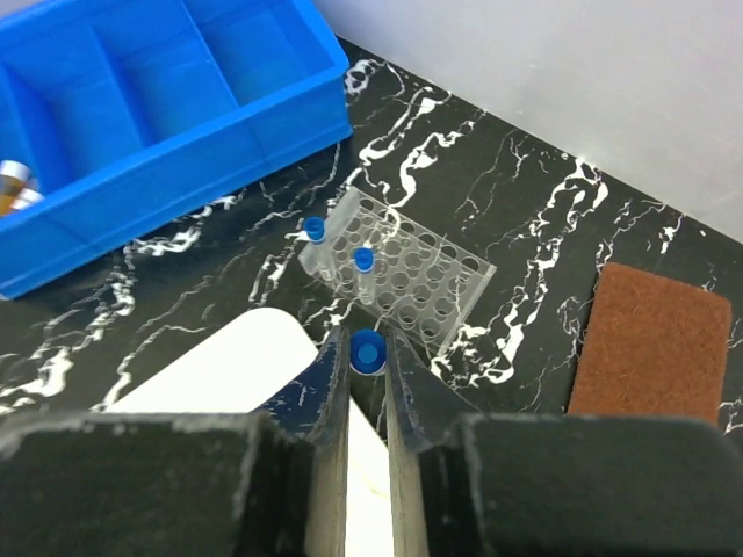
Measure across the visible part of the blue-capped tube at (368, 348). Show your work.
Real size ≈ 1.5 cm
Opposite edges: (368, 328), (368, 375)
Apparent size = 375 - 328 = 47 px
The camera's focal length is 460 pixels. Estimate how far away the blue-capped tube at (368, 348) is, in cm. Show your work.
Distance from the camera = focal length · real size / apparent size = 460 · 1.5 / 47 = 14.7 cm
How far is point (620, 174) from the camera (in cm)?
39.5
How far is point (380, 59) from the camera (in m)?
0.455
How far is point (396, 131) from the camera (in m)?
0.425
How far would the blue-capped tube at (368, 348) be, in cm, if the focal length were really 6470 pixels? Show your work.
Distance from the camera = focal length · real size / apparent size = 6470 · 1.5 / 47 = 206.5 cm
